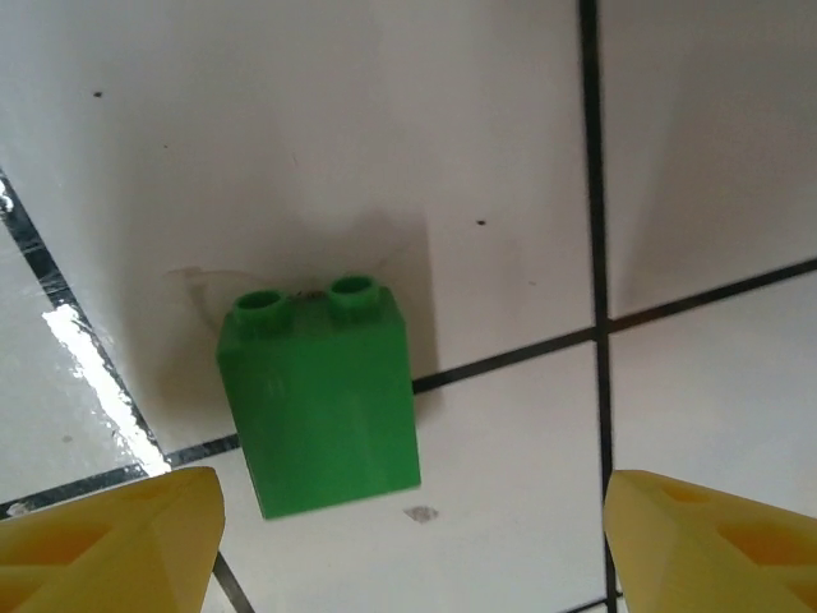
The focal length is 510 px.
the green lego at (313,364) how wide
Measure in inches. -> 1.2
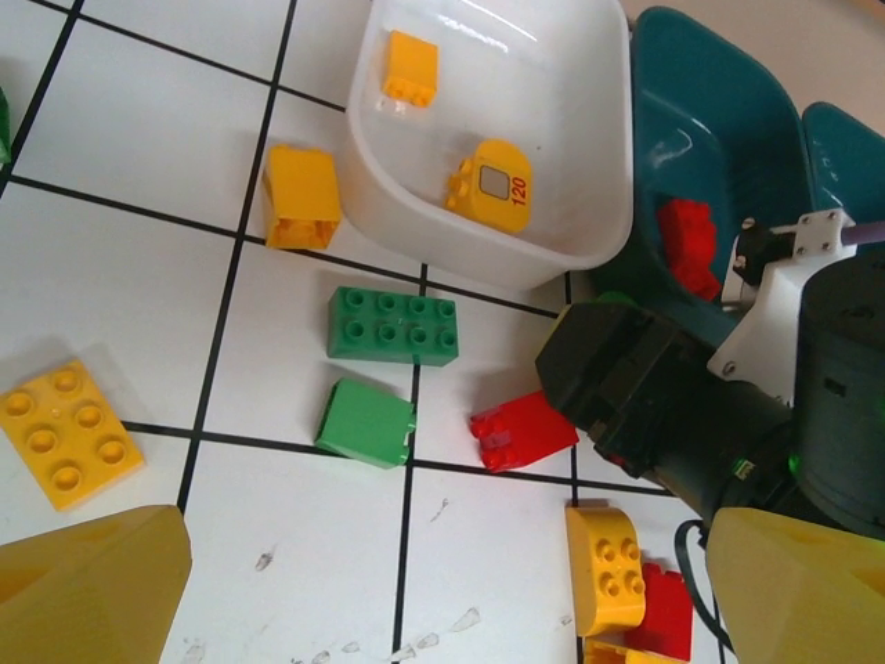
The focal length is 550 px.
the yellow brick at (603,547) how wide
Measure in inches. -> 1.4
